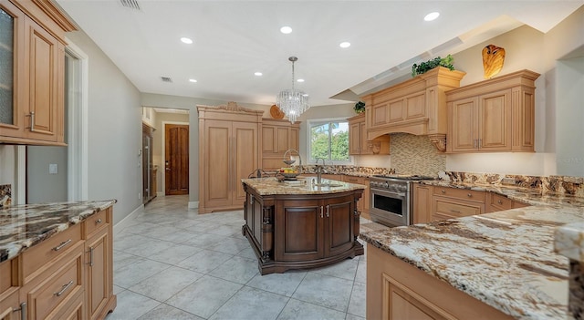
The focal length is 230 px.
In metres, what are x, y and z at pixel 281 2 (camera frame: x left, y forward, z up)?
(0.10, 2.21, 1.51)

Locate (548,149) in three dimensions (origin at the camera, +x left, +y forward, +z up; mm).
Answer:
(-2902, 2611, 113)

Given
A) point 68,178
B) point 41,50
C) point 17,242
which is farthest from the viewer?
point 68,178

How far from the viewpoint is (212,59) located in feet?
11.3

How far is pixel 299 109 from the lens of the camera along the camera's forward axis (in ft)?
12.3

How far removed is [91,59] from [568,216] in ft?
15.6

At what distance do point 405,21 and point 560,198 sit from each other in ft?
7.40

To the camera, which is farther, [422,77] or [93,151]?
[422,77]

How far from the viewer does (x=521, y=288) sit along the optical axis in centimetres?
56

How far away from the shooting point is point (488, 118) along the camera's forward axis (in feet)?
9.75

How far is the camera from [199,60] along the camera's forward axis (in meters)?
3.49

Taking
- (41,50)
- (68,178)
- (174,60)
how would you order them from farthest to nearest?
(174,60)
(68,178)
(41,50)

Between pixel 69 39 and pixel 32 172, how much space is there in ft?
4.79

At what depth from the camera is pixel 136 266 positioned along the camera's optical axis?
252 centimetres

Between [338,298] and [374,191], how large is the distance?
8.45ft

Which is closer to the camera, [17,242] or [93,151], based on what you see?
[17,242]

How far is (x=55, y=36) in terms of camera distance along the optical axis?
165 centimetres

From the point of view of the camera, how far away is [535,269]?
0.67 metres

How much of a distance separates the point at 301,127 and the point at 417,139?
296 cm

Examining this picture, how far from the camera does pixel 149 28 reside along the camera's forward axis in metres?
2.63

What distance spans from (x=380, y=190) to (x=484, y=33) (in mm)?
2631

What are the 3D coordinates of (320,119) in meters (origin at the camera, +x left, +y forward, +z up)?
(-0.76, 6.12, 1.06)

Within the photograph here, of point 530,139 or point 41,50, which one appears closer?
point 41,50
